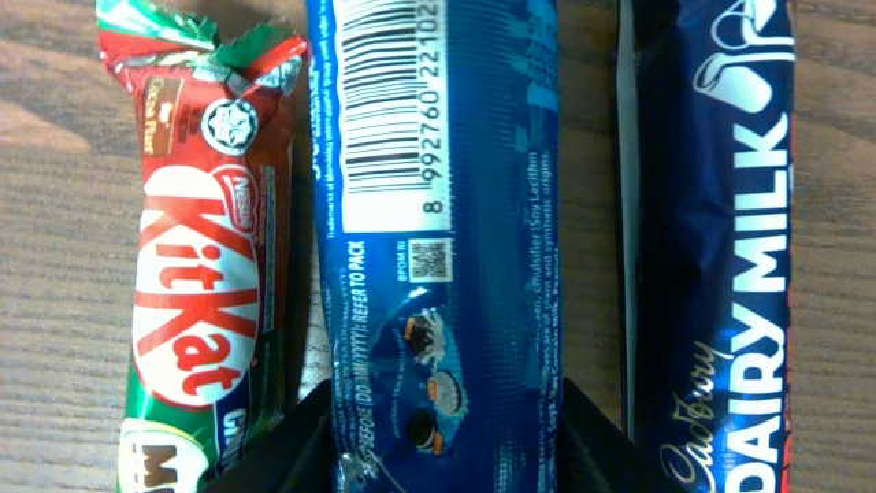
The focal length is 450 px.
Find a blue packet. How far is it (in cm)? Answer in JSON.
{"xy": [435, 100], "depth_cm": 5.9}
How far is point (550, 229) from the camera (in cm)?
6.9
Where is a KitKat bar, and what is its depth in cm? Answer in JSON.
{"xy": [208, 88], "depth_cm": 7.5}
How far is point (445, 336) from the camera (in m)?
0.06
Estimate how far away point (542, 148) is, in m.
0.07
